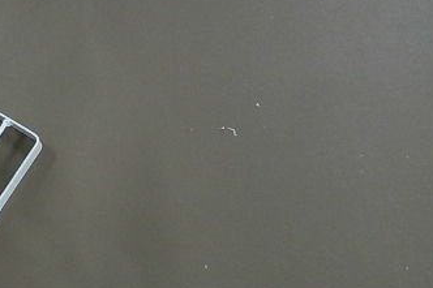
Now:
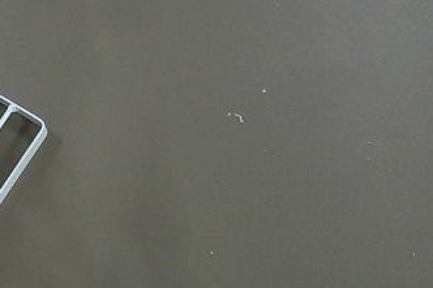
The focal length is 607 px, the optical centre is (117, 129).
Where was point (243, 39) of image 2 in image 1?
[236, 53]
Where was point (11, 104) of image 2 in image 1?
[5, 119]
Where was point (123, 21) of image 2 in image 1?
[117, 35]
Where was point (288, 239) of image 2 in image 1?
[282, 252]
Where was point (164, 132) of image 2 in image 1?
[158, 145]
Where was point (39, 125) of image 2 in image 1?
[34, 139]
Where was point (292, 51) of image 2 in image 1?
[286, 64]
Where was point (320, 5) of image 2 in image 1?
[313, 19]
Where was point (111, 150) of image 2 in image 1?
[105, 164]
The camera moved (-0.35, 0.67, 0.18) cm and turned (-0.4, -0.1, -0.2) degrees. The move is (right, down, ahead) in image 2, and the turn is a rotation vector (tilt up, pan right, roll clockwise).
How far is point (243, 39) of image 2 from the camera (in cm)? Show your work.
Same point in image 1: (236, 53)
Lens distortion: small
Corrected for the turn = (236, 53) rotated by (0.4, 0.1, 0.2) degrees = (237, 49)
Shift in y = 49 - 39 = 10 px
Pixels from centre = 49 - 129 = -80 px
Depth = (focal length * move down - pixels from centre * move ahead) / shift = (607 * 0.67 - (-80) * 0.18) / 10 = (406.69 - (-14.4)) / 10 = 421.09 / 10 = 42.1 cm
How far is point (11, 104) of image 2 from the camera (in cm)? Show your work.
Same point in image 1: (5, 119)
Lens distortion: small
Corrected for the turn = (5, 119) rotated by (0.4, 0.1, 0.2) degrees = (6, 114)
Shift in y = 114 - 104 = 10 px
Pixels from centre = 114 - 129 = -15 px
Depth = (focal length * move down - pixels from centre * move ahead) / shift = (607 * 0.67 - (-15) * 0.18) / 10 = (406.69 - (-2.7)) / 10 = 409.39 / 10 = 40.9 cm
